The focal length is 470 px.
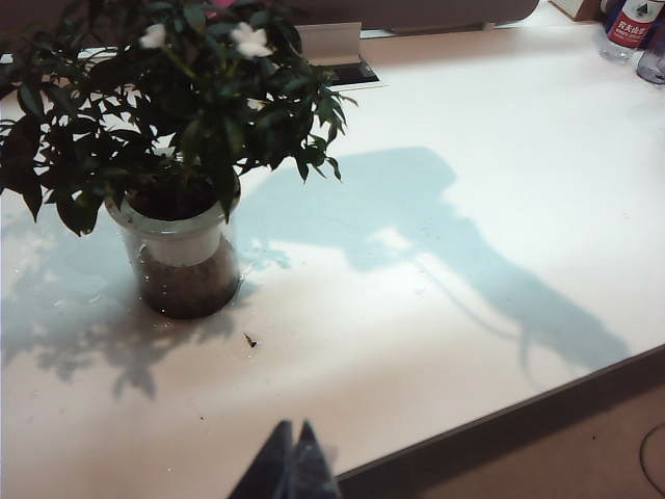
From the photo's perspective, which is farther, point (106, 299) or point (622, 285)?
point (622, 285)

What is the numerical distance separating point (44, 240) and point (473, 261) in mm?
493

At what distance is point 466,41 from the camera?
964 mm

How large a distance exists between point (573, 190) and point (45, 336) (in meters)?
0.69

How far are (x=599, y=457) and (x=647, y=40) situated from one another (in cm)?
93.9

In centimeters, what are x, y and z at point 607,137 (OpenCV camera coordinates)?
(44.9, -19.1, 80.1)

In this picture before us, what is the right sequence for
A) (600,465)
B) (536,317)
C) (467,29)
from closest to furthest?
(536,317), (467,29), (600,465)

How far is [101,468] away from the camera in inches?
15.13

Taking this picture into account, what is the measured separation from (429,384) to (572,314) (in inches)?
8.05

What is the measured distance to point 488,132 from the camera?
767mm

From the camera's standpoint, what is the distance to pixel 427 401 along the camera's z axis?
45.7 cm

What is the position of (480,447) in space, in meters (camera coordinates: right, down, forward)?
(0.324, 0.458, 1.103)

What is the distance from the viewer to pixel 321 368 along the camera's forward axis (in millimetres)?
465

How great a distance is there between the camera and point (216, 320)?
0.48 metres

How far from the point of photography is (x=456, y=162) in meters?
0.70

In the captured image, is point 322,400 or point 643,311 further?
point 643,311

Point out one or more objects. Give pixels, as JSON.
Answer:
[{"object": "plant", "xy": [176, 104]}]

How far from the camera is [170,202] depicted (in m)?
0.40
